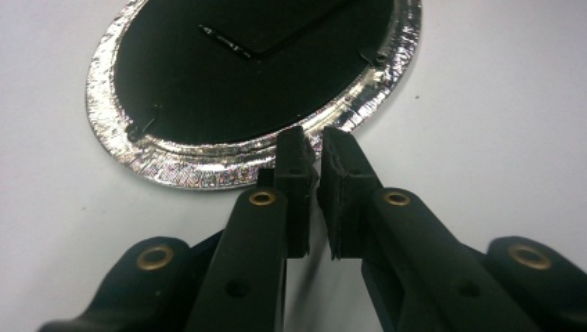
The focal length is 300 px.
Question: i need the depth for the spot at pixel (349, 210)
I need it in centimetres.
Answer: Approximately 7.6 cm.

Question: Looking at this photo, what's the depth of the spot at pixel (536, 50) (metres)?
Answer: The spot at pixel (536, 50) sits about 0.147 m away.

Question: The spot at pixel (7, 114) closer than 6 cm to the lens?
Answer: no

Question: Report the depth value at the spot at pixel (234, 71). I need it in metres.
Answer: It's 0.117 m away.

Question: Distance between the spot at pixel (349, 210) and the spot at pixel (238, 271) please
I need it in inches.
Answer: About 1.4 in, straight-line.

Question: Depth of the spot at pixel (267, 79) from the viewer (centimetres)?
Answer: 11.4 cm from the camera.

